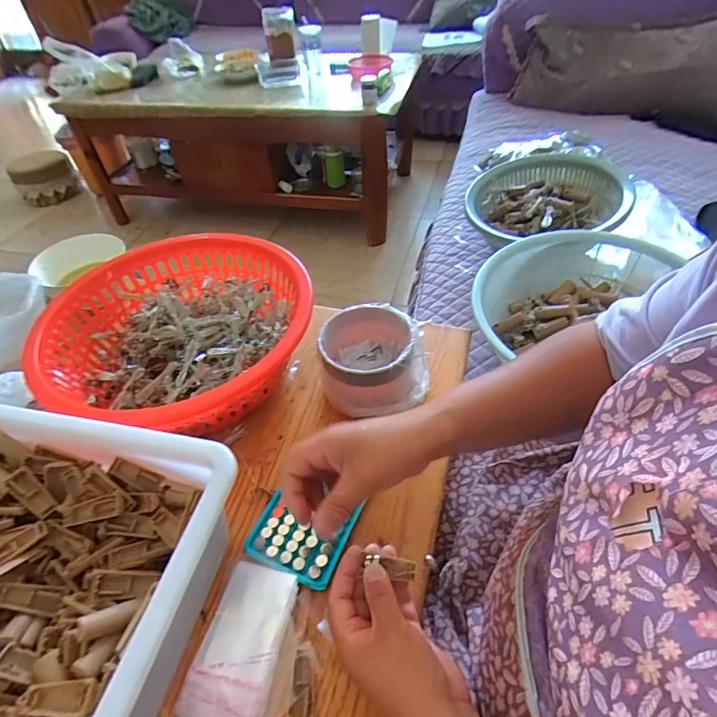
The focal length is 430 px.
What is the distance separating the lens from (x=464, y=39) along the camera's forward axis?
5.984 ft

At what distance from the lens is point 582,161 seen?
34.81 inches

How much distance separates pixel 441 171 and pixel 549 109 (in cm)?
84.7

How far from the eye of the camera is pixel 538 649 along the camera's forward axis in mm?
304

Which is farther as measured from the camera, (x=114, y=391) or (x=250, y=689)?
(x=114, y=391)

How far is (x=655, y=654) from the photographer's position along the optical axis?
180 mm

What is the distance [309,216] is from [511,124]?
784 mm

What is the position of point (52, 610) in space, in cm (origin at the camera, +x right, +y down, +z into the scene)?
(-25.1, 20.6, 35.5)

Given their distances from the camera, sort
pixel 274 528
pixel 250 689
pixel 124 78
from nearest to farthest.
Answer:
pixel 250 689, pixel 274 528, pixel 124 78

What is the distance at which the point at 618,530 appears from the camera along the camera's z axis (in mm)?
226

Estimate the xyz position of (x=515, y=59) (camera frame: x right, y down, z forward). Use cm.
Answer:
(48.4, -92.3, 133.9)

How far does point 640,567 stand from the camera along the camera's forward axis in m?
0.20

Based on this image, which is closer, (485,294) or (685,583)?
(685,583)

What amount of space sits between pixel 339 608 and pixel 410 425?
0.16 m

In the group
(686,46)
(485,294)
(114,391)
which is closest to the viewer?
(114,391)

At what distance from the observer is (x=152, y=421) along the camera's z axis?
426 millimetres

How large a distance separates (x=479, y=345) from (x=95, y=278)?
22.62 inches

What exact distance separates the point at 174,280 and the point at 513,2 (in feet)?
4.43

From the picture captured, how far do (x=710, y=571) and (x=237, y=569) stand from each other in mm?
376

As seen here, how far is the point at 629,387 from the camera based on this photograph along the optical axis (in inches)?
10.35

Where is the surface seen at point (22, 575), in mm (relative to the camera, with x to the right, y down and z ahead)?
(-283, 183, 365)

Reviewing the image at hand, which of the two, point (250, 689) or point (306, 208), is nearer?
point (250, 689)

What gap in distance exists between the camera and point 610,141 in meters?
1.12
